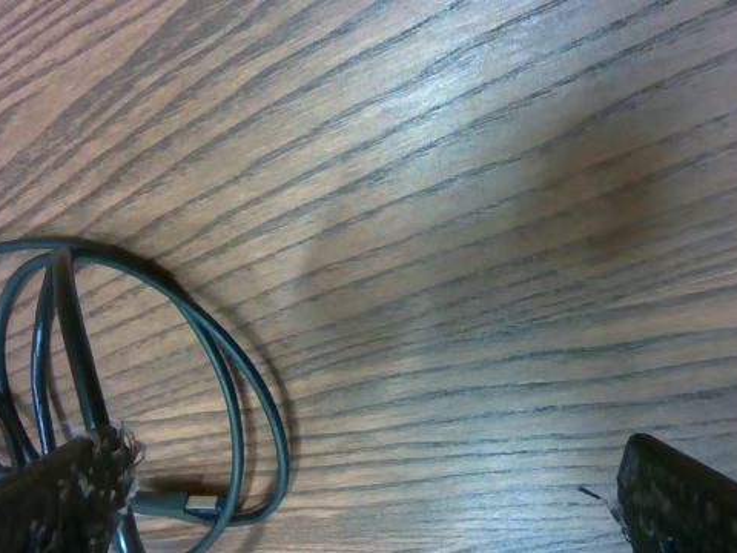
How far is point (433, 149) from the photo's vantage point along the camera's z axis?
13.6 cm

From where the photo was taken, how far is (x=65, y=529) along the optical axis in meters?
0.078

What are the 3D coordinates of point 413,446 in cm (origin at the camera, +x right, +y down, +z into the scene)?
(1.5, 5.6, 16.4)

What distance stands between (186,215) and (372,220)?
6.3cm

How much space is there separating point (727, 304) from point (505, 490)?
85 mm

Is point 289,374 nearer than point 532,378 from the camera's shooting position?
No

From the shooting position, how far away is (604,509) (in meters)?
0.151

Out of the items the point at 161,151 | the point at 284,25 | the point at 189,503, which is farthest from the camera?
the point at 189,503

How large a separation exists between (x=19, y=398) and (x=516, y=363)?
0.206 meters

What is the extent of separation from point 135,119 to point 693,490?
0.171m

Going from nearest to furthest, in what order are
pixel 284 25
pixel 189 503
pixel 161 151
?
pixel 284 25 → pixel 161 151 → pixel 189 503

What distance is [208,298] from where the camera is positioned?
17.1 centimetres

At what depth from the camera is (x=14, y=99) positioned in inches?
6.72

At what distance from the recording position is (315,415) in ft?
0.565

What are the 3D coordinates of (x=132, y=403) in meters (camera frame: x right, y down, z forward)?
(-0.092, 0.049, 0.196)

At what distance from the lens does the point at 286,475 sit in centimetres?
17.8

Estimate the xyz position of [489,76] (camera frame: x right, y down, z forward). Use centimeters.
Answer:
(3.1, -5.1, 12.6)

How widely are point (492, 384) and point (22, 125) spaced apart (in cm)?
18.0

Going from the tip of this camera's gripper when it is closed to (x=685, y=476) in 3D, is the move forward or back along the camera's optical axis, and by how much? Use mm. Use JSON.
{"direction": "back", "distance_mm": 19}

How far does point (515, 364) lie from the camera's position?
5.75 inches

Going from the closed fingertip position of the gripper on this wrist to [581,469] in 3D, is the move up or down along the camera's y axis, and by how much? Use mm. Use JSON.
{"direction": "down", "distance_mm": 24}

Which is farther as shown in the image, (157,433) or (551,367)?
(157,433)

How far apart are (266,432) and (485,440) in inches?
3.06

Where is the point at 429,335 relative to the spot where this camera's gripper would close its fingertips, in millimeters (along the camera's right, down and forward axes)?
(16, -16, 57)

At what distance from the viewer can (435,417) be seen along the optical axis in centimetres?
15.9

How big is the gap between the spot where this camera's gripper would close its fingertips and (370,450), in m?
0.079
